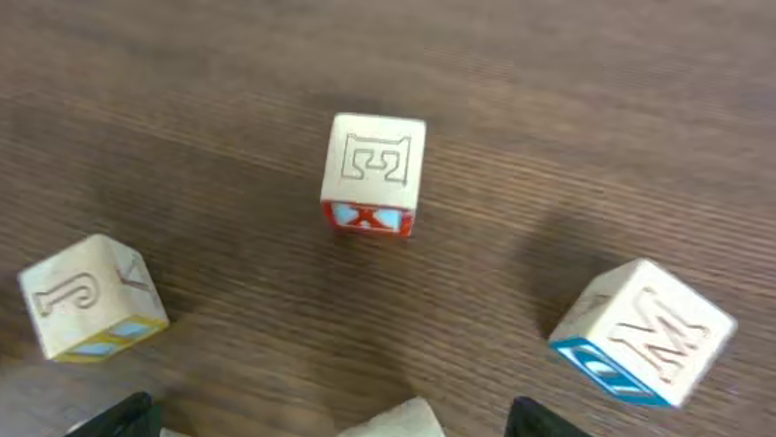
Query: If the cube @ <640, 335> were nudged slightly to the left from the camera's view, would the cube @ <640, 335> and the faintly marked block @ <89, 290> end up further apart or closer together?
Result: closer together
Query: To make the faintly marked block @ <89, 290>'s bounding box enclose the cube @ <640, 335> as well, do you extend it on the right or left side?
Result: right
